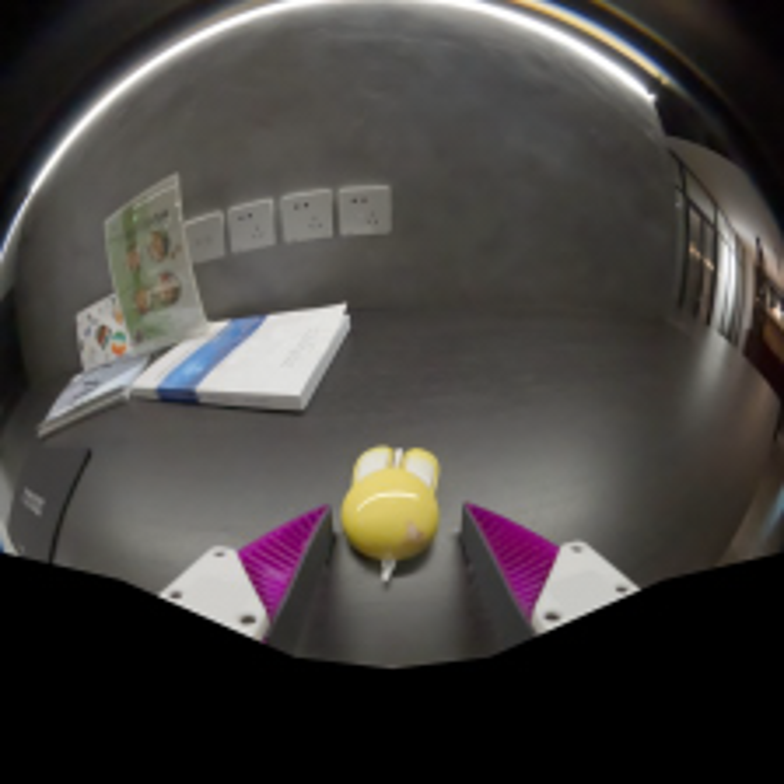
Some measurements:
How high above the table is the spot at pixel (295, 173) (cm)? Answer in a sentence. Its height is 27.7 cm.
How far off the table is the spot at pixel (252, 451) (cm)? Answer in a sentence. Its height is 0.0 cm.
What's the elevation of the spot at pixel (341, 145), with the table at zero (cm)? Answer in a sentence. It's 32.2 cm up.
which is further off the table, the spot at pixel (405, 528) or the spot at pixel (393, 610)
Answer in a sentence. It's the spot at pixel (405, 528).
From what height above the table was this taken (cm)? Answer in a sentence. The camera is at 18.3 cm.
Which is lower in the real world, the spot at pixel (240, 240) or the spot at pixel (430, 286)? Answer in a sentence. The spot at pixel (430, 286) is lower.
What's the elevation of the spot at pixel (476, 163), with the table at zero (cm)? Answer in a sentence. It's 29.2 cm up.
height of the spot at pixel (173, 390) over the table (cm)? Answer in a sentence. It's 1.8 cm up.
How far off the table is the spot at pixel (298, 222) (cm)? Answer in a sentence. It's 18.1 cm up.
